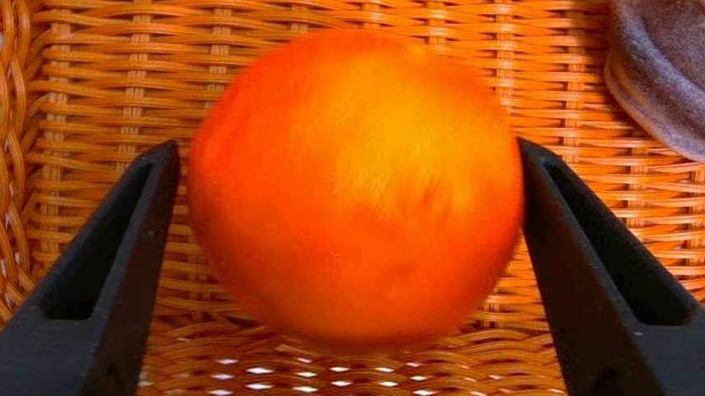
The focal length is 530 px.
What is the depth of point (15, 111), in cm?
15.7
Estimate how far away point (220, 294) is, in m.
0.168
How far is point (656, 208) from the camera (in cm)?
17.1
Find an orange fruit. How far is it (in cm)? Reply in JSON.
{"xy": [357, 173], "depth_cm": 9.3}
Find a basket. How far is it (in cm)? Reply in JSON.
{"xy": [18, 25], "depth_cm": 15.7}
